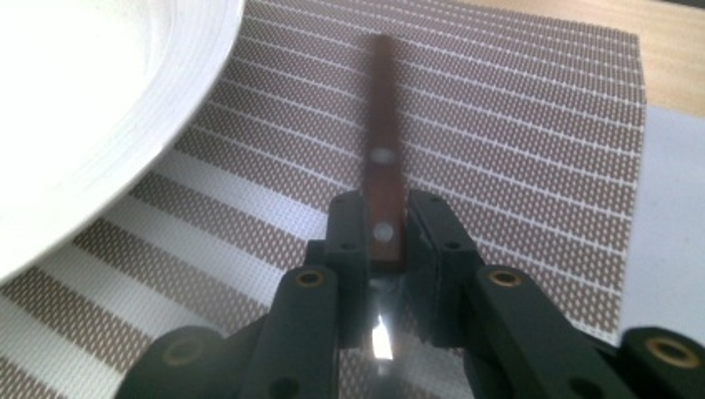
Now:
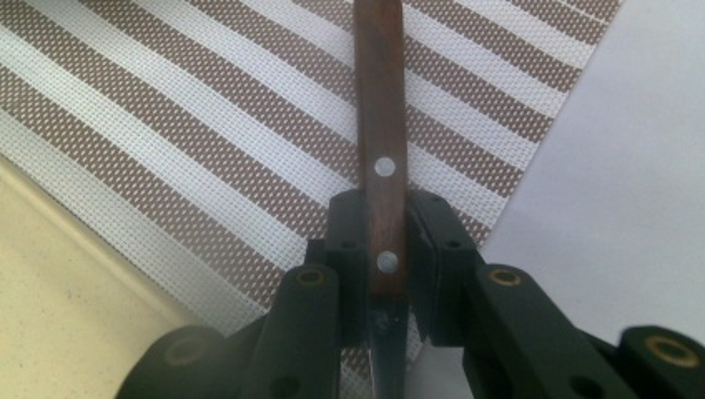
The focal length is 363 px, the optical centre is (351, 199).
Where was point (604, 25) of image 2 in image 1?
[615, 296]
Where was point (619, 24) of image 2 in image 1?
[632, 290]
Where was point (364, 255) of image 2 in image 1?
on the gripper
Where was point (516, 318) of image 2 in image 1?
on the gripper
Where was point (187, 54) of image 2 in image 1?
out of view
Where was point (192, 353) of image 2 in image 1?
on the gripper
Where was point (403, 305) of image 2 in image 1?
on the gripper
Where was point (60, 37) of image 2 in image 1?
out of view
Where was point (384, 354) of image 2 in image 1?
moved
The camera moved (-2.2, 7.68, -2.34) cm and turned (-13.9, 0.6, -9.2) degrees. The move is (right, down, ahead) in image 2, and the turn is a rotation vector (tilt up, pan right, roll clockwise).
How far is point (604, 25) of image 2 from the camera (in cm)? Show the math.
Match in image 1: (615, 296)
Lens distortion: small
Corrected for the turn = (615, 296) rotated by (13.9, -0.6, 9.2) degrees = (586, 244)
Shift in y = 244 - 25 = 219 px
Pixels from centre = 244 - 199 = 45 px
Depth = (focal length * move down - pixels from centre * move ahead) / shift = (363 * 7.68 - 45 * (-2.34)) / 219 = (2787.84 - (-105.3)) / 219 = 2893.14 / 219 = 13.2 cm
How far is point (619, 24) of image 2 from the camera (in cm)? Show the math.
Match in image 1: (632, 290)
Lens distortion: small
Corrected for the turn = (632, 290) rotated by (13.9, -0.6, 9.2) degrees = (604, 241)
Shift in y = 241 - 24 = 217 px
Pixels from centre = 241 - 199 = 42 px
Depth = (focal length * move down - pixels from centre * move ahead) / shift = (363 * 7.68 - 42 * (-2.34)) / 217 = (2787.84 - (-98.28)) / 217 = 2886.12 / 217 = 13.3 cm
